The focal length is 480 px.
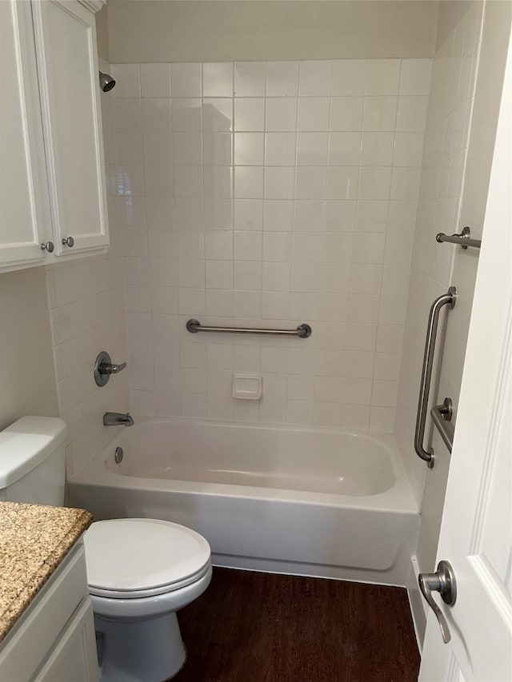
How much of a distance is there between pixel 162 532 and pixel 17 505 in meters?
0.67

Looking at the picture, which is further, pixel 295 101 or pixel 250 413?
pixel 250 413

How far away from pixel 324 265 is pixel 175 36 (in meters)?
1.22

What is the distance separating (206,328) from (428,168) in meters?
1.26

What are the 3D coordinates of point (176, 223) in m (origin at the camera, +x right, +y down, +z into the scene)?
(-0.39, -0.58, 2.37)

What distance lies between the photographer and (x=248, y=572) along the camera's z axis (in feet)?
6.71

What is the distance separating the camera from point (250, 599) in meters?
1.91

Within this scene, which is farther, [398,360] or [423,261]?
[398,360]

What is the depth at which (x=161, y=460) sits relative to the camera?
262cm

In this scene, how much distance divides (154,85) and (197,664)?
7.75ft

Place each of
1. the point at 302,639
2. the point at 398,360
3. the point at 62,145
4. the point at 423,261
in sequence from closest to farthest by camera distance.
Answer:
the point at 62,145 → the point at 302,639 → the point at 423,261 → the point at 398,360

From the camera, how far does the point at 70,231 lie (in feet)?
4.57

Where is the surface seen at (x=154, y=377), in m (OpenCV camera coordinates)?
(-0.55, 0.20, 2.60)

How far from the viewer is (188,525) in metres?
2.01

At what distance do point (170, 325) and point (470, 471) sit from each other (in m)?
1.98

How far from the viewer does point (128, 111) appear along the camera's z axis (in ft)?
7.46

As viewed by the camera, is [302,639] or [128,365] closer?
[302,639]

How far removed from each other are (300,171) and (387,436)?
54.1 inches

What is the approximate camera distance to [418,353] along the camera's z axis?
201cm

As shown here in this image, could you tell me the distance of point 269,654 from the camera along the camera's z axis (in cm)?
166

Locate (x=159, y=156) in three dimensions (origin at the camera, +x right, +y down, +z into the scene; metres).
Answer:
(-0.46, -0.88, 2.30)

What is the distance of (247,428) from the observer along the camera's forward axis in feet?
8.41

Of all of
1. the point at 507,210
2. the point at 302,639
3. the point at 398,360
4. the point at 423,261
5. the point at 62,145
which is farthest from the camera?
the point at 398,360
